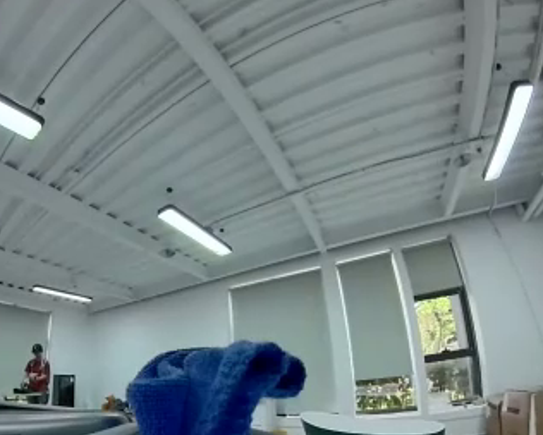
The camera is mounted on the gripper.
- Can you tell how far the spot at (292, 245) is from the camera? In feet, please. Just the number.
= 13.0
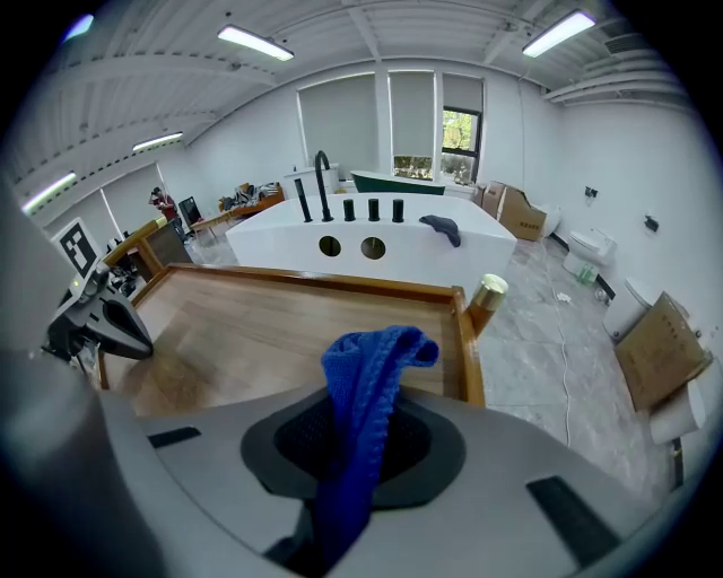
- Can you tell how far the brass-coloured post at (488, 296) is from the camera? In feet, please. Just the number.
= 0.4
